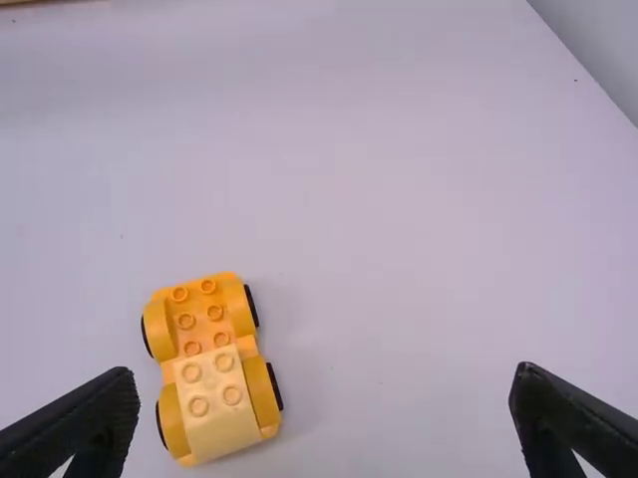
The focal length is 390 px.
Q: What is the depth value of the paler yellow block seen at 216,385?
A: 185 mm
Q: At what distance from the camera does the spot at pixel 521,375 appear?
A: 90 mm
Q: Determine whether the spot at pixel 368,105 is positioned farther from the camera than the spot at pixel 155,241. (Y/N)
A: Y
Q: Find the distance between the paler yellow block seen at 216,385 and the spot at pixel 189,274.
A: 87 mm
